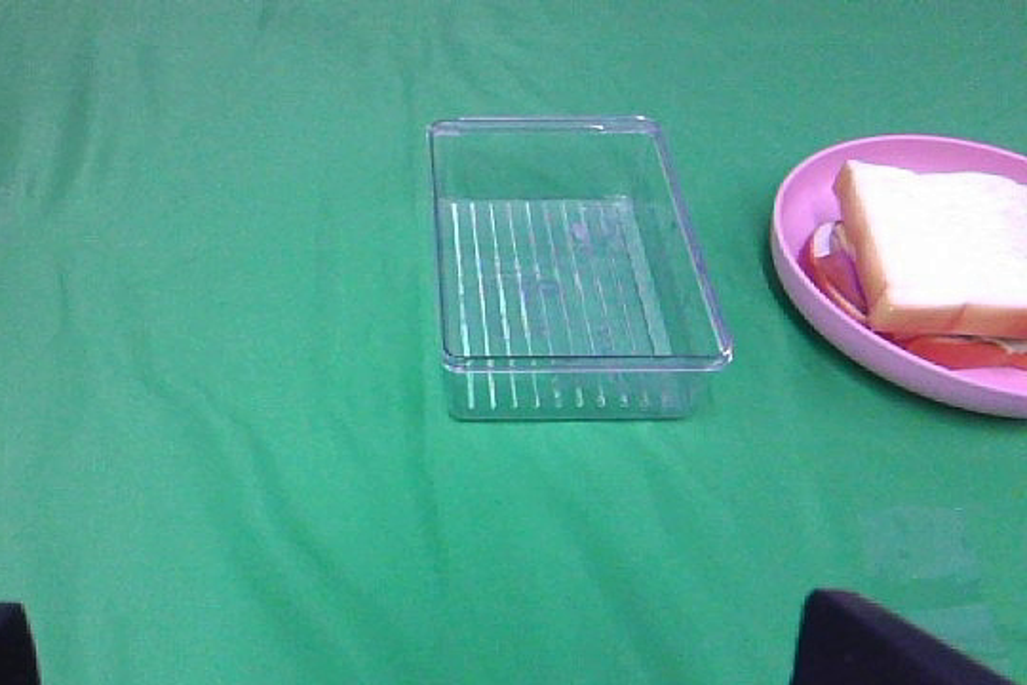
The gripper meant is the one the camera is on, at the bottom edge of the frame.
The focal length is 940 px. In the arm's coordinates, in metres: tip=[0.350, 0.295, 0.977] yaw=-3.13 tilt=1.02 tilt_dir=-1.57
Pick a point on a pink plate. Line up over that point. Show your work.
Pink plate: pixel (995, 391)
Where the gripper would land: below the picture
Error right in the picture ≈ 0.282 m
Error up in the picture ≈ 0.231 m
Picture right, in the arm's axes = (cos(yaw), sin(yaw)) = (cos(-3.13), sin(-3.13)) = (-1.000, -0.012)
Picture up, in the arm's axes = (-sin(yaw), cos(yaw)) = (0.012, -1.000)
Move = error right × picture right + error up × picture up = 0.282 × (-1.000, -0.012) + 0.231 × (0.012, -1.000) = (-0.279, -0.234) m
New position = tip + move = (0.350, 0.295) + (-0.279, -0.234) = (0.071, 0.061) m
Length of the move = √((-0.279)² + (-0.234)²) = 0.364 m
Already lined up (within 0.02 m)? 0.364 ≥ 0.02, so no
